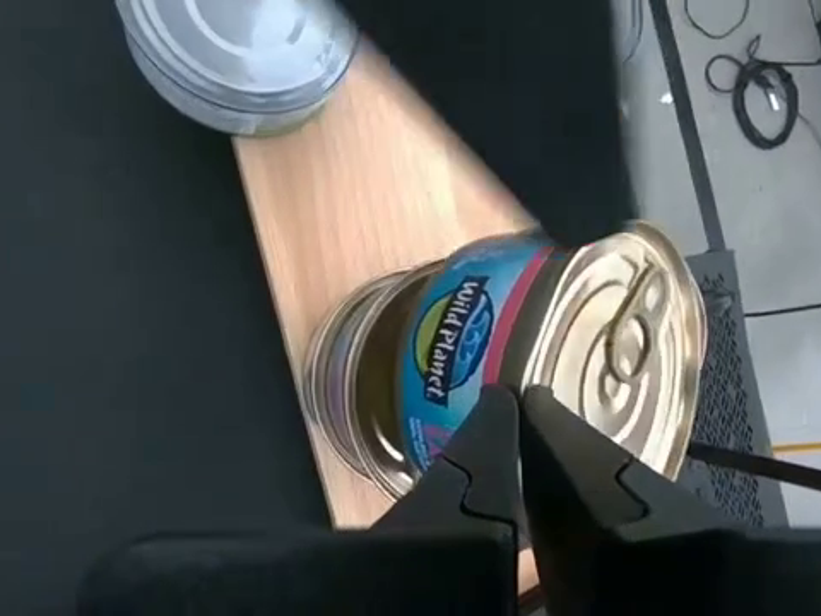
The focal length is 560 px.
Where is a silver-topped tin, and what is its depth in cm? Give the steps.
Pixel: (240, 62)
Edges: (139, 67), (348, 67)
Size in the image = 348 - 139 = 209 px
True size: about 7.5 cm
Distance from the camera = focal length * true size / size in the image = 560 * 7.5 / 209 = 20.1 cm
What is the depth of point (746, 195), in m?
1.69
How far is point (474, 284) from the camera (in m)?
0.15
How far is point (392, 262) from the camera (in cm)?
25.2
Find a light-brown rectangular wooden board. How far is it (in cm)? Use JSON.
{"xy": [360, 240], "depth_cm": 24.6}
